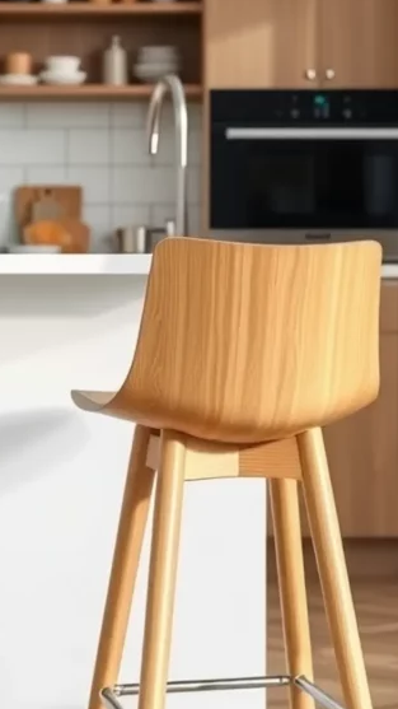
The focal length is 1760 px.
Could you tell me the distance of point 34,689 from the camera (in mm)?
2860

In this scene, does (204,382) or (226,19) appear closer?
(204,382)

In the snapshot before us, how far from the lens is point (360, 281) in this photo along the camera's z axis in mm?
2362

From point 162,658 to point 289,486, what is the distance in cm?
47

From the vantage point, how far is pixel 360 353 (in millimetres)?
2378

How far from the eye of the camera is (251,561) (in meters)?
2.87

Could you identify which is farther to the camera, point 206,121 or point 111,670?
point 206,121

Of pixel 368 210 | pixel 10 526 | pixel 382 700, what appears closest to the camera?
pixel 10 526

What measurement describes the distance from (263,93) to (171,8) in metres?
0.43

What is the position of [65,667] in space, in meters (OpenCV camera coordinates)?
(-0.22, 0.51, 2.85)

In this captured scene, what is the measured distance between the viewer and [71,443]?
286cm

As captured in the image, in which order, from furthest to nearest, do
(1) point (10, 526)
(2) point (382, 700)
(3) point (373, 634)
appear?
(3) point (373, 634), (2) point (382, 700), (1) point (10, 526)

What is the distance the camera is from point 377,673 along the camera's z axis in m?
3.96

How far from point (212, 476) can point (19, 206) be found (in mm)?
3815

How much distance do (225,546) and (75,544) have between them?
0.80ft

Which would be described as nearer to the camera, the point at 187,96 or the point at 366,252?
the point at 366,252

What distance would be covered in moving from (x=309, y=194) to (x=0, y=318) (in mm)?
2925

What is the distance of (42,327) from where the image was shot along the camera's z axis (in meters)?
2.87

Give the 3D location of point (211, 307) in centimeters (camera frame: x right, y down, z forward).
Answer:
(2, -6, 227)

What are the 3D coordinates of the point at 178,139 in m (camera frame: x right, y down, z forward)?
(-0.03, -0.35, 2.86)

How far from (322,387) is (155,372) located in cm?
22

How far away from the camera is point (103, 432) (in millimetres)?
2859

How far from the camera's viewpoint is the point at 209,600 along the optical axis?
2.87 m
